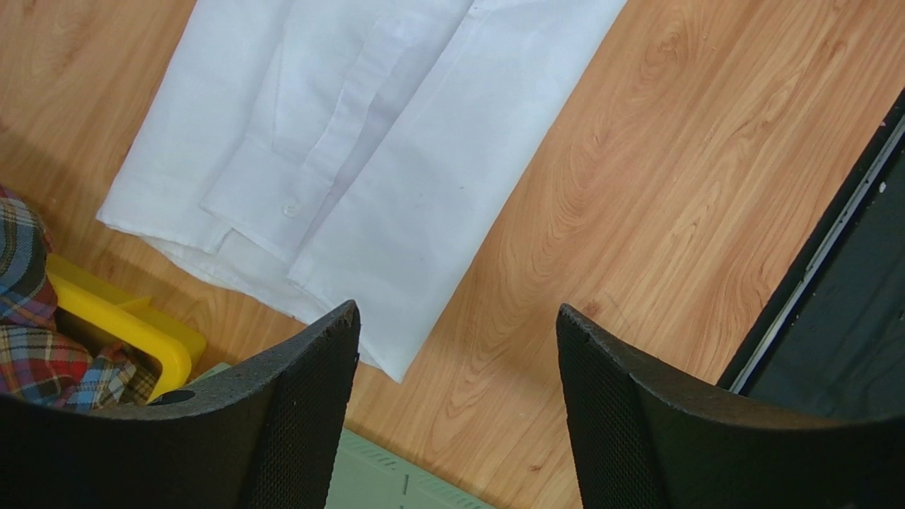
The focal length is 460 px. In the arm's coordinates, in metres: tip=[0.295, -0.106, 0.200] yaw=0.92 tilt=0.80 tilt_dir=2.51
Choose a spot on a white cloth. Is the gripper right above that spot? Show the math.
White cloth: pixel (353, 114)
Where the gripper would land: (463, 269)
Error right in the image ~ -0.078 m
Error up in the image ~ 0.105 m
Image right, in the arm's axes = (cos(yaw), sin(yaw)) = (cos(0.92), sin(0.92)) = (0.606, 0.796)
Image up, in the arm's axes = (-sin(yaw), cos(yaw)) = (-0.796, 0.606)
Move = error right * image right + error up * image up = -0.078 * (0.606, 0.796) + 0.105 * (-0.796, 0.606) = (-0.131, 0.002) m
Target = tip + move = (0.295, -0.106) + (-0.131, 0.002) = (0.164, -0.104) m
Length of the move = sqrt((-0.131)**2 + 0.002**2) = 0.131 m
Lined up (within 0.02 m)? 0.131 >= 0.02, so no
